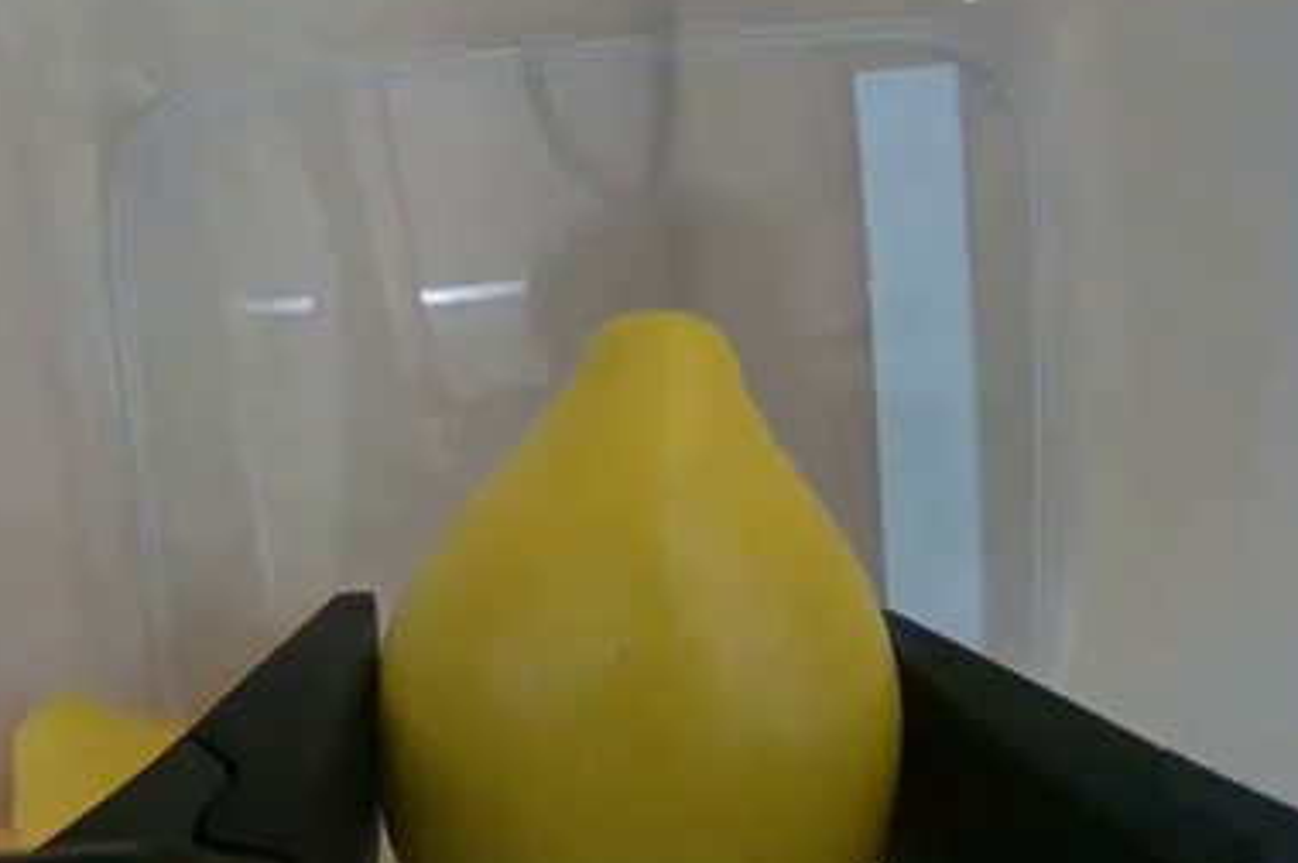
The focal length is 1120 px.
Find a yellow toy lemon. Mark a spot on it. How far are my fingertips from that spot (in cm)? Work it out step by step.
Where the fingertips would meet: at (621, 659), depth ≈ 10.9 cm
Yellow toy lemon: at (638, 652), depth ≈ 8.0 cm
Ahead = object depth - fingertip depth = 8.0 - 10.9 = -2.9 cm
Right of the fingertips ≈ -0.2 cm
Down from the fingertips ≈ -0.5 cm
Distance = √(ahead² + right² + down²) = √((-2.9)² + (-0.2)² + (-0.5)²) = 2.9 cm
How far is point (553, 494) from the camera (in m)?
0.09
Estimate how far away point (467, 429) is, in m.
0.15
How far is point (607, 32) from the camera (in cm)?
13.9
